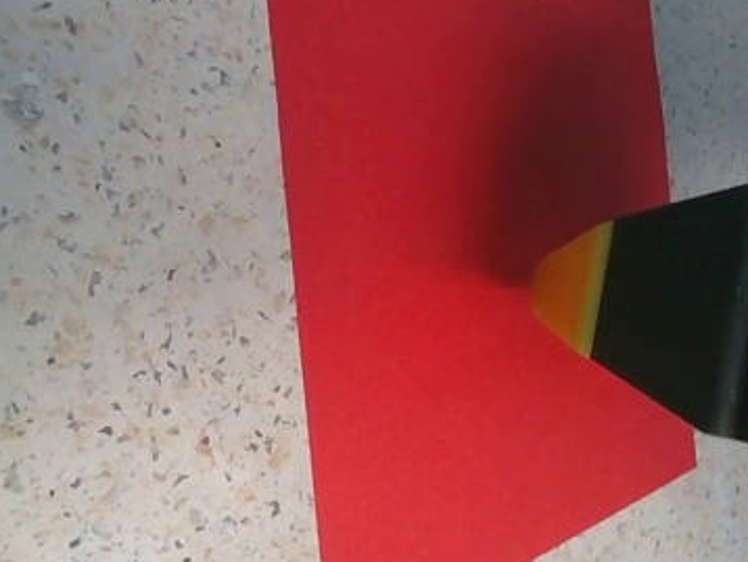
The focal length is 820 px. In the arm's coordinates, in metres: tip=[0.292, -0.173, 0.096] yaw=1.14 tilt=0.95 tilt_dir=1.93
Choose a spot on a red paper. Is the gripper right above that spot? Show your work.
Red paper: pixel (471, 115)
Where the gripper would land: (58, 461)
Offset right in the image ≈ 0.122 m
Offset up in the image ≈ 0.092 m
Image right, in the arm's axes = (cos(yaw), sin(yaw)) = (cos(1.14), sin(1.14)) = (0.418, 0.909)
Image up, in the arm's axes = (-sin(yaw), cos(yaw)) = (-0.909, 0.418)
Move = offset right * image right + offset up * image up = 0.122 * (0.418, 0.909) + 0.092 * (-0.909, 0.418) = (-0.033, 0.149) m
Goal = tip + move = (0.292, -0.173) + (-0.033, 0.149) = (0.259, -0.024) m
Length of the move = sqrt((-0.033)^2 + 0.149^2) = 0.153 m
Lined up (within 0.02 m)? 0.153 >= 0.02, so no
